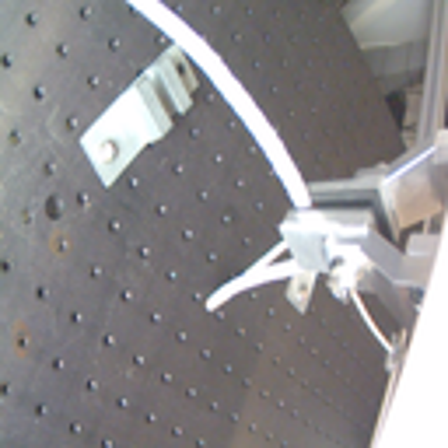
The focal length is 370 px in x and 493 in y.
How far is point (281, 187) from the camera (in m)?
0.325
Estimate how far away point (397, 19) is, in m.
0.586
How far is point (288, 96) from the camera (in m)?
0.329
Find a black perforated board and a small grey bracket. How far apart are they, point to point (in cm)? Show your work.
Black perforated board: at (106, 337), depth ~ 23.3 cm
Small grey bracket: at (141, 117), depth ~ 23.1 cm
Offset across the image ~ 11.0 cm
Depth offset = 23.3 - 23.1 = 0.2 cm
Total distance = sqrt(offset across the image**2 + depth offset**2) = sqrt(11.0**2 + 0.2**2) = 11.0 cm
